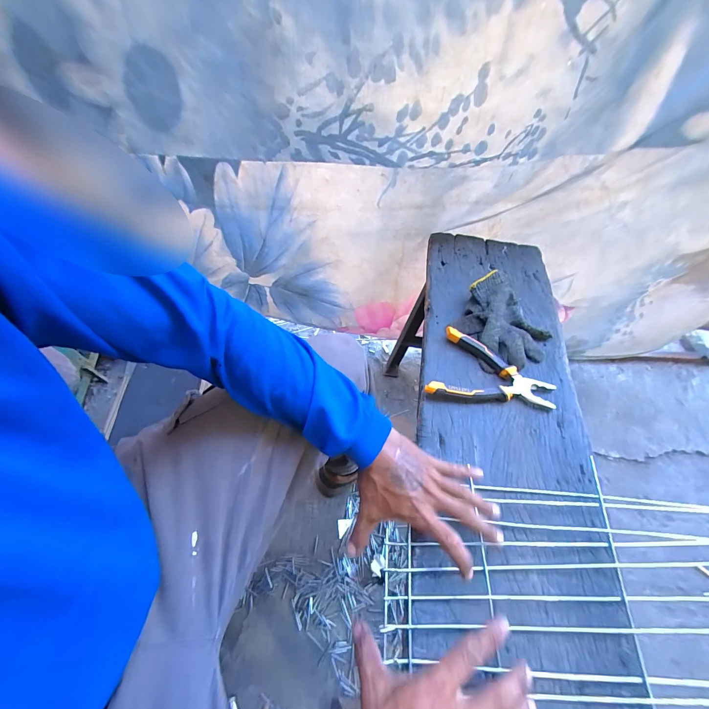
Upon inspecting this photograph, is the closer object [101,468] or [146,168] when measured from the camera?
[101,468]

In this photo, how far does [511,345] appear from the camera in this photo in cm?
51.1

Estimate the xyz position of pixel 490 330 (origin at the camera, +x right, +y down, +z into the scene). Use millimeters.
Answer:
(229, -41, 535)

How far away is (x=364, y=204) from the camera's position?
59.1 centimetres

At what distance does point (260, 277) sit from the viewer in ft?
2.418

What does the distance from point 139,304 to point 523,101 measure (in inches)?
23.68

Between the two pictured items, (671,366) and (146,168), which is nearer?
(146,168)

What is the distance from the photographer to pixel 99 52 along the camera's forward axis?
0.414 metres

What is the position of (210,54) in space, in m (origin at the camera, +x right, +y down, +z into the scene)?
(-0.185, -0.385, 0.407)

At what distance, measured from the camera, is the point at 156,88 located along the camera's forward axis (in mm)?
436

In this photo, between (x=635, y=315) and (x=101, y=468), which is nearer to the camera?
(x=101, y=468)

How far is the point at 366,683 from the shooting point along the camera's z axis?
280mm

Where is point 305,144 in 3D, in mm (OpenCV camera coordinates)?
(-77, -332, 503)

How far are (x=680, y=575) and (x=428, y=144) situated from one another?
1.077 meters

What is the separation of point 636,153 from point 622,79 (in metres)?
0.142

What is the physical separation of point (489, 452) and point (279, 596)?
0.557 m

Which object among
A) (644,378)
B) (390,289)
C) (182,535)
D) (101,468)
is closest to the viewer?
(101,468)

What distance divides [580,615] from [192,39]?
0.829m

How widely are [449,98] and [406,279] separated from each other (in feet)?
1.353

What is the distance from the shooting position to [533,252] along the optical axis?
0.711 meters

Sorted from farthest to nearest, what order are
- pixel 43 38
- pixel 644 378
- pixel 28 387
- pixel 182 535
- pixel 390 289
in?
pixel 644 378
pixel 390 289
pixel 43 38
pixel 182 535
pixel 28 387

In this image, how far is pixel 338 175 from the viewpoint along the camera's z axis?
54.5cm

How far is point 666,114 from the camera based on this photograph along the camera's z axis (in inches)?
20.56
